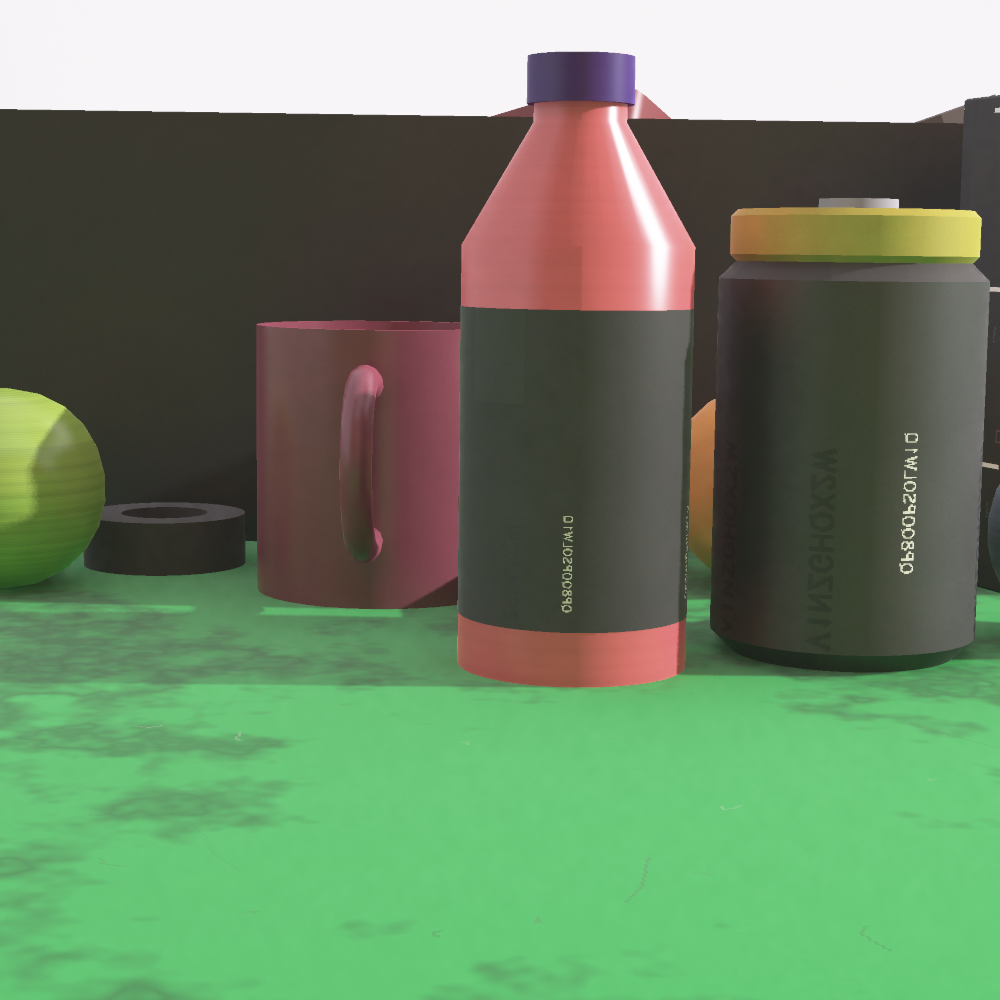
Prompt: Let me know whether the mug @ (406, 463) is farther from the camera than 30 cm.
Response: Yes

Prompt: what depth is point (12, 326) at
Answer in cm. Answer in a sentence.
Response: Its depth is about 78.2 cm.

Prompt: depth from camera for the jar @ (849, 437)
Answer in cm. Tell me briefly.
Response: Estimated at 54.5 cm.

